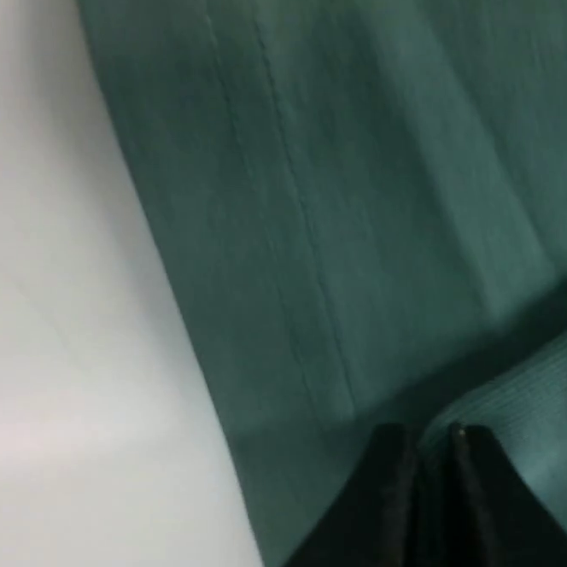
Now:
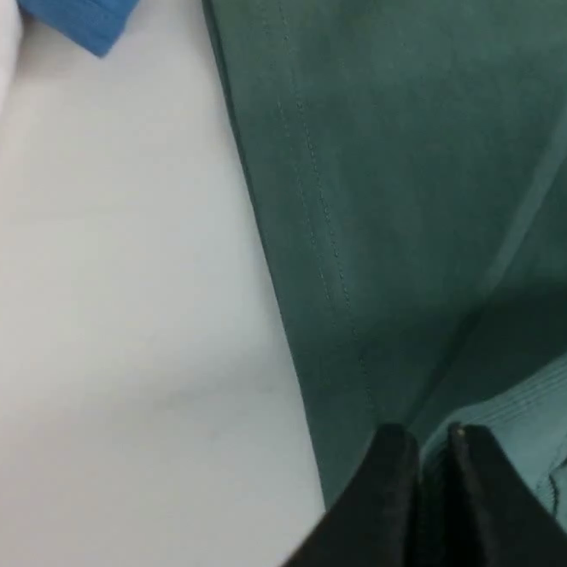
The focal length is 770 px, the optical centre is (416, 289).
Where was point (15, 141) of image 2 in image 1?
out of view
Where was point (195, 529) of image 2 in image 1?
out of view
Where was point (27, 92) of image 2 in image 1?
out of view
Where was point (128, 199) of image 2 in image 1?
out of view
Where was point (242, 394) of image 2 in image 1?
out of view
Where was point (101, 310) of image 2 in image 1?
out of view
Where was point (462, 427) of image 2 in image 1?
on the gripper
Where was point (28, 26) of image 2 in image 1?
out of view
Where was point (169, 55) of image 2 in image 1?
out of view
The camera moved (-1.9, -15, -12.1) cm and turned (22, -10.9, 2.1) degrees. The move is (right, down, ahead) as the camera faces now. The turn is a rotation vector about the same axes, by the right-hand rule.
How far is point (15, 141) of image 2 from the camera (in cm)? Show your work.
In image 1: out of view, so can't triangulate
Estimated depth ≈ 25.2 cm
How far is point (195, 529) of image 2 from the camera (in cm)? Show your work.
In image 1: out of view, so can't triangulate
Estimated depth ≈ 24.1 cm
